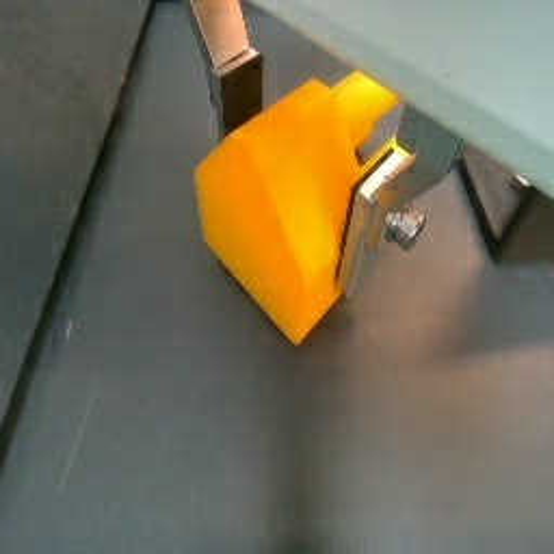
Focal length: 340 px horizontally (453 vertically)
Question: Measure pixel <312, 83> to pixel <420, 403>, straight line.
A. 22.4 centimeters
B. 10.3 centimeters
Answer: B

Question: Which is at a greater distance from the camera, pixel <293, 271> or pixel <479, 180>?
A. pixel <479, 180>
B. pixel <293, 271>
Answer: A

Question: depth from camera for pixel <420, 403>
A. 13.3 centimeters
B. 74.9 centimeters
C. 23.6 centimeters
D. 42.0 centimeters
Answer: A

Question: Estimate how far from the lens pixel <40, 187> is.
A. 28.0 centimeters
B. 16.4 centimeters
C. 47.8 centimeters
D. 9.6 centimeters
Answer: B

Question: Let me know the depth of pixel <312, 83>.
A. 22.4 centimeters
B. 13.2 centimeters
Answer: B

